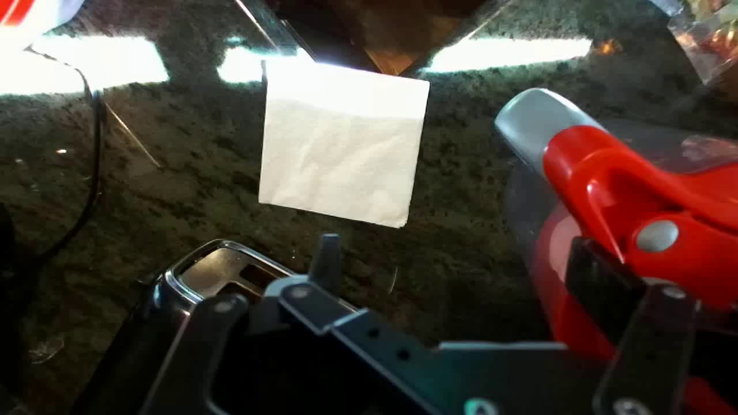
As for the surface at (454, 282) and the surface at (643, 21), the farther away is the surface at (454, 282).
Of the surface at (398, 319) and the surface at (405, 82), the one sitting further away is the surface at (398, 319).
The surface at (318, 55) is at a depth of 413 millimetres.
The surface at (535, 29) lies at roughly 378 millimetres from the camera.
The vector from the surface at (398, 319) to the surface at (535, 29) has a length of 329 millimetres.
Measured from the camera, the surface at (128, 30) is 434 millimetres away.
